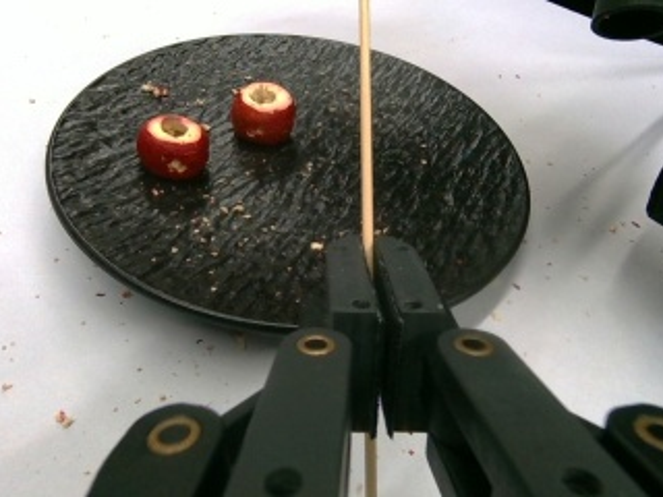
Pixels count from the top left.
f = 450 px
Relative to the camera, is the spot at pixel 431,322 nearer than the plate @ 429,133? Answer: Yes.
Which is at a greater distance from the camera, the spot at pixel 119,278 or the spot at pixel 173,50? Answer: spot at pixel 173,50
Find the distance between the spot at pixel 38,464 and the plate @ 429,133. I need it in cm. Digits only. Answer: 21.5
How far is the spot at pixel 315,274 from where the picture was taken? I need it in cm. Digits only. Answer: 16.3
